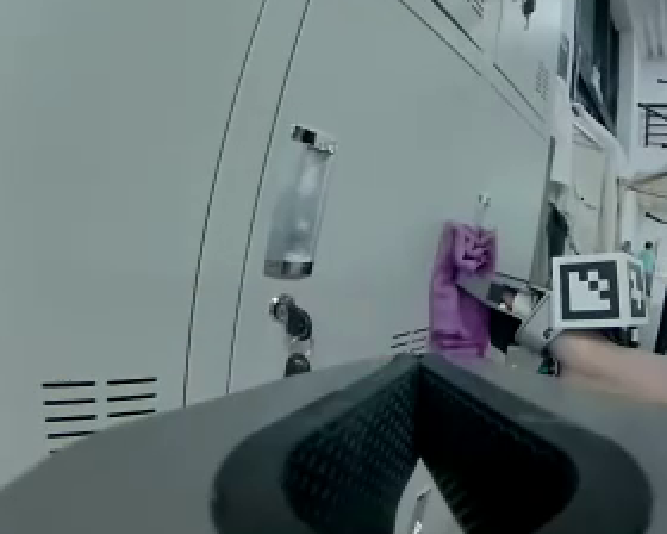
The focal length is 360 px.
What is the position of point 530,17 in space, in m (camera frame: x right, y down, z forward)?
(0.319, -0.412, 0.446)

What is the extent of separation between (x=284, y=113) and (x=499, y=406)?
218 mm

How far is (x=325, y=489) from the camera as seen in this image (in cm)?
8.0

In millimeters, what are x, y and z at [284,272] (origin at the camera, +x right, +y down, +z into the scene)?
(-35, 5, 269)

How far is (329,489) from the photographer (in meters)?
0.082

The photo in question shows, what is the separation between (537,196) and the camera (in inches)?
23.68

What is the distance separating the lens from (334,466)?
0.272 feet

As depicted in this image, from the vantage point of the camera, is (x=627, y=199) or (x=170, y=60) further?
(x=627, y=199)

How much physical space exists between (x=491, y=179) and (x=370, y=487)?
45.5 centimetres

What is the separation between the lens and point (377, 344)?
36.2 cm

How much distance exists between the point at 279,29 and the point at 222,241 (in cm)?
14.4

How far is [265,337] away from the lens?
27.3 centimetres

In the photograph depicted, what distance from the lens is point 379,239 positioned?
0.329 meters

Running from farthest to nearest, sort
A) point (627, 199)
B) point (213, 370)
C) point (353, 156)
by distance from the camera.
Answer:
point (627, 199) → point (353, 156) → point (213, 370)

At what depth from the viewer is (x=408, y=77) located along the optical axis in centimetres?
30.0

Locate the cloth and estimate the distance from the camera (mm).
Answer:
(463, 287), 386 mm

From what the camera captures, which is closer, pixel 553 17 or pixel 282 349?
pixel 282 349

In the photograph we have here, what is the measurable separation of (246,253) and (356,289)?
0.113 metres
